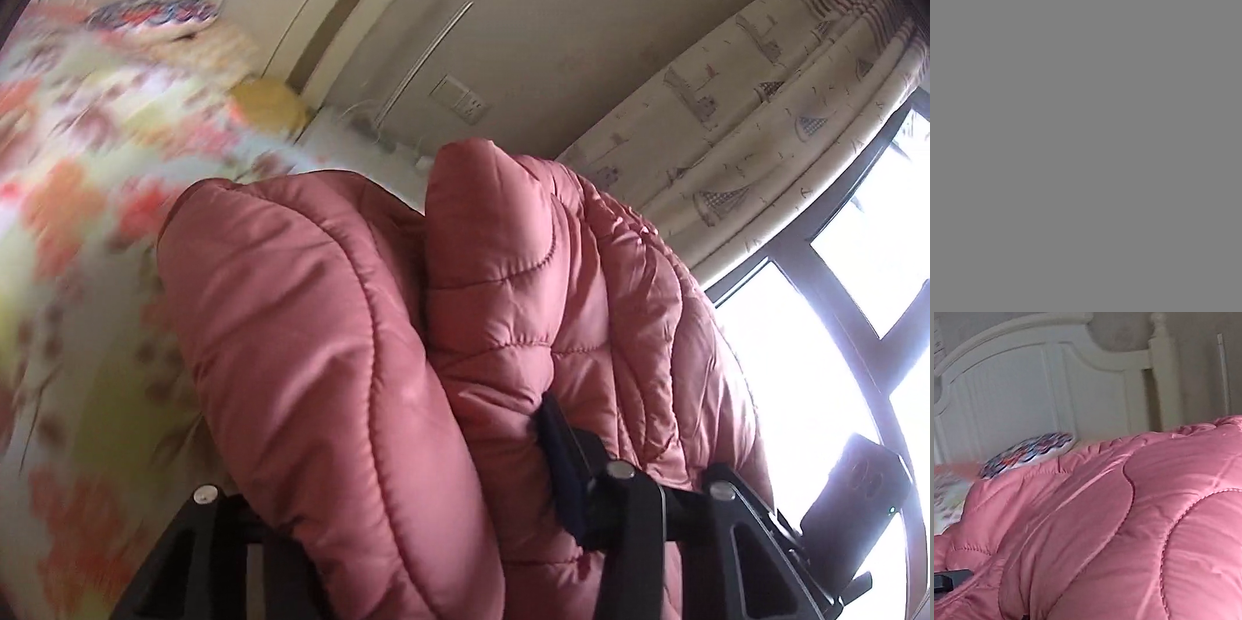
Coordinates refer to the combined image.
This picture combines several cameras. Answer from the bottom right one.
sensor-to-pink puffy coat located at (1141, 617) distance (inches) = 3.0
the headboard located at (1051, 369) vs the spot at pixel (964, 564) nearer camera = spot at pixel (964, 564)
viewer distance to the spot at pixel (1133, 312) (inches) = 44.1
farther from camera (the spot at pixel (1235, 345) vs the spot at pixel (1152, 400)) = spot at pixel (1152, 400)
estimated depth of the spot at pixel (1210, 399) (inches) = 42.3
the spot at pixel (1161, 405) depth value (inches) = 44.8
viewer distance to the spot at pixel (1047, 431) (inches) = 57.4
